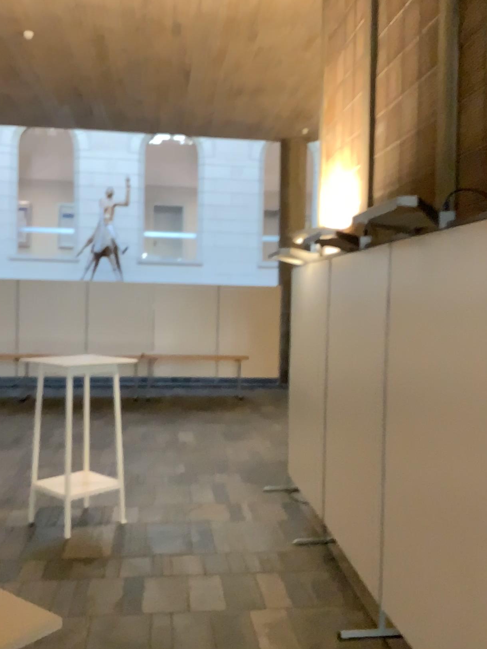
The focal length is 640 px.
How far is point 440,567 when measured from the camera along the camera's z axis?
8.28 ft

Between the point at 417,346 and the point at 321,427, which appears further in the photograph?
the point at 321,427

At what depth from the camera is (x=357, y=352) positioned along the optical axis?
143 inches

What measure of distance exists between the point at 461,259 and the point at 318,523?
2.71 meters

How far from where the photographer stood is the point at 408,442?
9.44 ft

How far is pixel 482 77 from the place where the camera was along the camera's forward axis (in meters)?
2.76

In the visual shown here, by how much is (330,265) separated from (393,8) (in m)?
1.60

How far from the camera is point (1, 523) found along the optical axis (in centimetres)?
445

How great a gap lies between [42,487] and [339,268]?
2607 mm

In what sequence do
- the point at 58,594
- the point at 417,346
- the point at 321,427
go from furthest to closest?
1. the point at 321,427
2. the point at 58,594
3. the point at 417,346

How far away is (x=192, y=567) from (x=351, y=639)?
1.12 m

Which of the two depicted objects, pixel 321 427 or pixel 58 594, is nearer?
pixel 58 594

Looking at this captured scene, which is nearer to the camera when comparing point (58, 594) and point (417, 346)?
point (417, 346)

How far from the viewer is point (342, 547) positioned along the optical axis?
156 inches

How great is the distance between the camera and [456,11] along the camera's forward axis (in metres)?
3.01

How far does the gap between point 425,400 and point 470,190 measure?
0.96 m

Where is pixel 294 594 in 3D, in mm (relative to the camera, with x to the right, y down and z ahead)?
(278, 1476, 3553)

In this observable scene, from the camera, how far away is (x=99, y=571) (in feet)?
12.6

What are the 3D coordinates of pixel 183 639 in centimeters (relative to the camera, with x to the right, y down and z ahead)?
(-28, 149, 308)

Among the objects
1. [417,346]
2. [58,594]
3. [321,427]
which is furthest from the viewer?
[321,427]

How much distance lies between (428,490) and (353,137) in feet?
9.26

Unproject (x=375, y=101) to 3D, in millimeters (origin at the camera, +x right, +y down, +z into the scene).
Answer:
(845, -1434, 4092)

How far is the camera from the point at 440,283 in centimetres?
260
